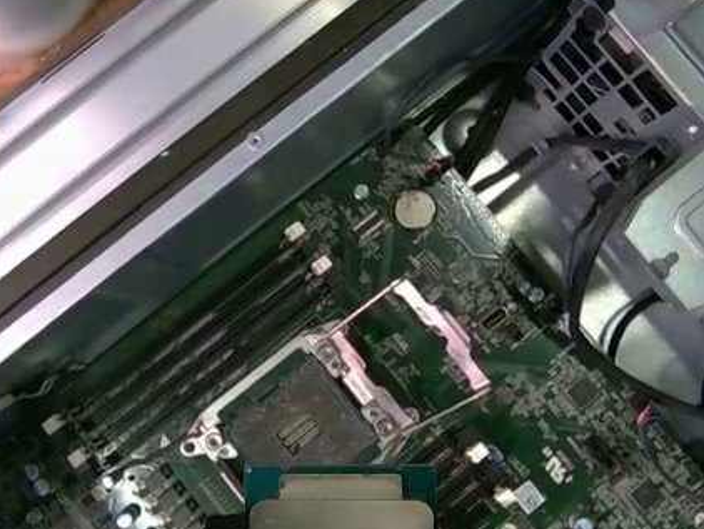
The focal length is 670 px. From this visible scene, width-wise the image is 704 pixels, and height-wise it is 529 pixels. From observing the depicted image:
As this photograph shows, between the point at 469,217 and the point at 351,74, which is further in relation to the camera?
the point at 469,217

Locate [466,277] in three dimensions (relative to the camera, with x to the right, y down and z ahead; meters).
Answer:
(0.056, 0.007, 0.336)

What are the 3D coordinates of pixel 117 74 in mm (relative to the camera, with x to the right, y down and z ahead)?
(-128, -104, 356)

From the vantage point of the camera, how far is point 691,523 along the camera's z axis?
1.088ft

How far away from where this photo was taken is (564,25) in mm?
300

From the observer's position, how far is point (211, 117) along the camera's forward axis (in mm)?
183

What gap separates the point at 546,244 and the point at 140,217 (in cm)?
23.6

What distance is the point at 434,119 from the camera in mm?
356

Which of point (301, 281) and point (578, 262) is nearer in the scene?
point (578, 262)

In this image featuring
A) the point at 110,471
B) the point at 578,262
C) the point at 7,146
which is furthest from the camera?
the point at 7,146

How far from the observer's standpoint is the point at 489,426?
33.0 centimetres

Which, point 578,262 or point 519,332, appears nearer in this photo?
point 578,262

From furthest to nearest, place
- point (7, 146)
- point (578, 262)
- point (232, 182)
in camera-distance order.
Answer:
point (7, 146) > point (578, 262) > point (232, 182)

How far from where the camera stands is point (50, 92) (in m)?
0.35

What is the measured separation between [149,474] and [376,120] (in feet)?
0.66

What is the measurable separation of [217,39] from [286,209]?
10.8 cm

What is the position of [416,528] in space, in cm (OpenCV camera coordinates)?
(1.4, 6.0, 15.0)

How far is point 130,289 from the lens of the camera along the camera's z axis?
26.4 centimetres

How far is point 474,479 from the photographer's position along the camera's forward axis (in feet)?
1.04

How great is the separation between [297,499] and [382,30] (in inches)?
5.02

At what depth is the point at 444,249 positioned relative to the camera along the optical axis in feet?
1.10

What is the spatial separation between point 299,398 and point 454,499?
89 millimetres

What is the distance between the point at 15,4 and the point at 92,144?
7.7 centimetres
